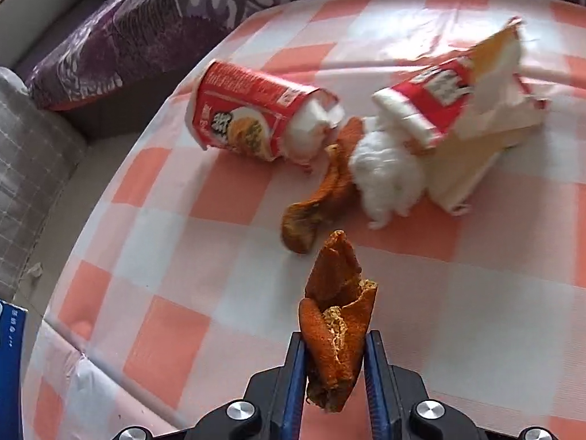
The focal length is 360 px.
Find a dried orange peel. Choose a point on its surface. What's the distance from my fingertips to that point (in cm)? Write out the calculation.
Where the fingertips would meet: pixel (340, 354), depth ≈ 12.9 cm
Dried orange peel: pixel (336, 310), depth ≈ 11.5 cm
Forward = object depth − fingertip depth = 11.5 − 12.9 = -1.4 cm
Right of the fingertips ≈ -0.2 cm
Down from the fingertips ≈ -1.9 cm
Total distance = √(forward² + right² + down²) = √((-1.4)² + (-0.2)² + (-1.9)²) = 2.4 cm
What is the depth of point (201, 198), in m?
0.223
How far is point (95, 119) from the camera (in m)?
0.846
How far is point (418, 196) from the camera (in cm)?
15.3
